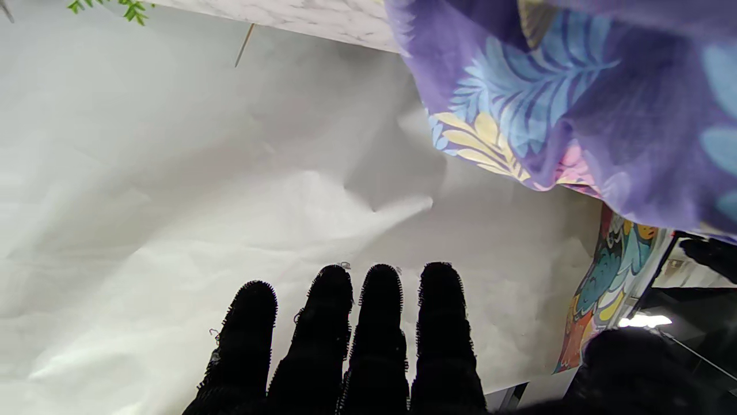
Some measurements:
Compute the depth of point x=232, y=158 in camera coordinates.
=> 23.1 inches or so.
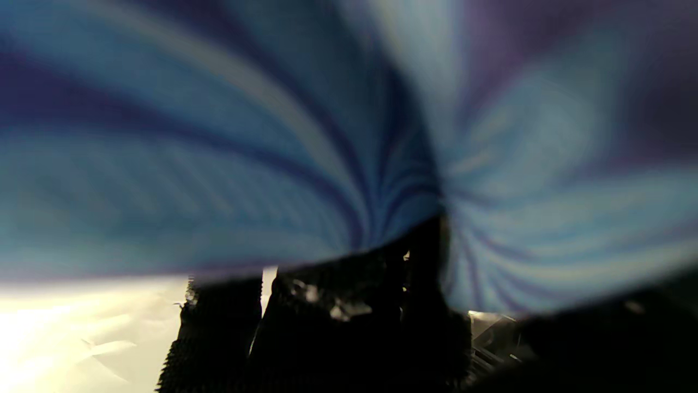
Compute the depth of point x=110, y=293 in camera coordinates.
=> 21.0 inches or so.
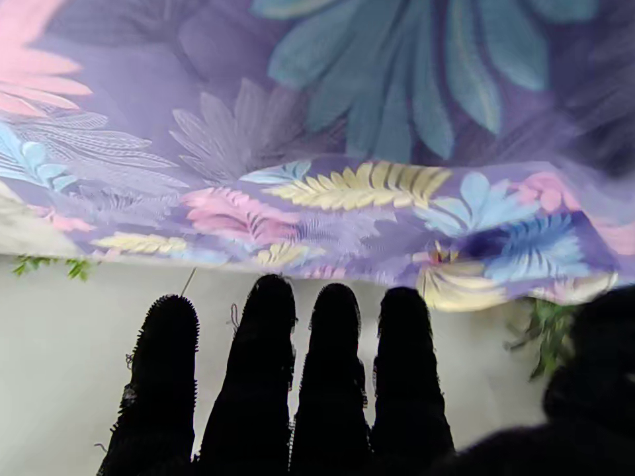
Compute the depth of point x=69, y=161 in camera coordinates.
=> 6.6 inches or so.
